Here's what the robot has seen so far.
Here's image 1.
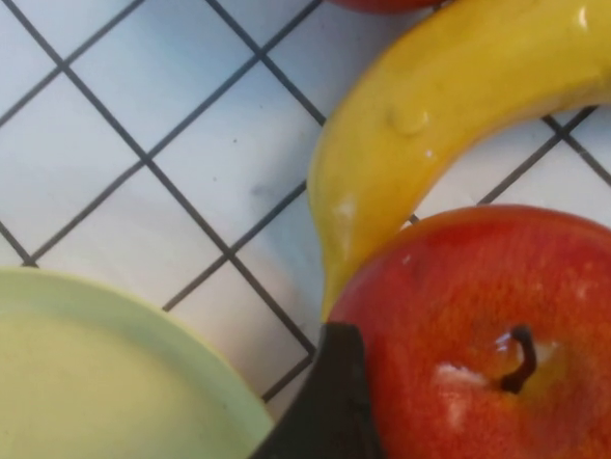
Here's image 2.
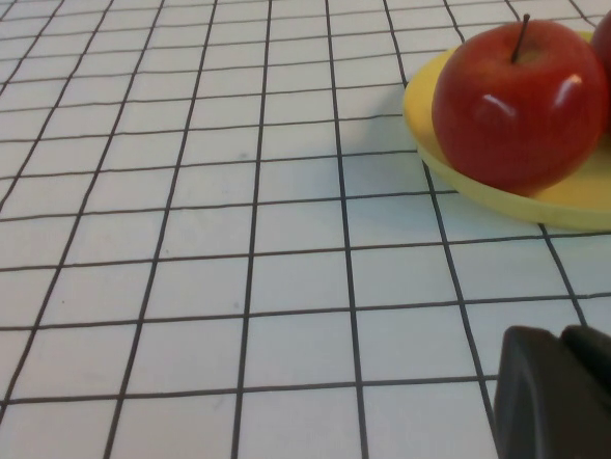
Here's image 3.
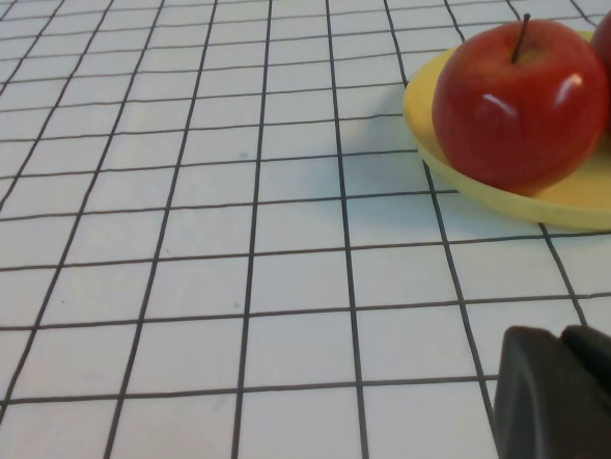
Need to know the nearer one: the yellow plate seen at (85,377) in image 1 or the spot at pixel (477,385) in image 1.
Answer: the spot at pixel (477,385) in image 1
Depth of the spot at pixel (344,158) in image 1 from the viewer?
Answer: about 15.7 cm
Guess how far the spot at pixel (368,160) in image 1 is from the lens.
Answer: about 15.4 cm
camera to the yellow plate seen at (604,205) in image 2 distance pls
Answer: about 31.5 cm
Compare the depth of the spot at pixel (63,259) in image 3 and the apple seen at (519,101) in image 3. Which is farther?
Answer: the spot at pixel (63,259) in image 3
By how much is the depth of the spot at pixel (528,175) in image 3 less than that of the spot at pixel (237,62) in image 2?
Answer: 17.7 cm
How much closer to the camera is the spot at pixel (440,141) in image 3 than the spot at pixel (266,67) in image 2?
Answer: 13.6 cm
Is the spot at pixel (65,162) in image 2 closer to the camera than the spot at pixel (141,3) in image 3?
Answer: yep
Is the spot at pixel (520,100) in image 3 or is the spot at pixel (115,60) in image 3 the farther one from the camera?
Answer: the spot at pixel (115,60) in image 3
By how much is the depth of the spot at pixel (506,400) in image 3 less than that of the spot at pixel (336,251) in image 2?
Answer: 20.6 cm
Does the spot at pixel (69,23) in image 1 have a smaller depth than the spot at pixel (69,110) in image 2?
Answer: yep
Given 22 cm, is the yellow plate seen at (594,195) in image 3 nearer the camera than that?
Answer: nope
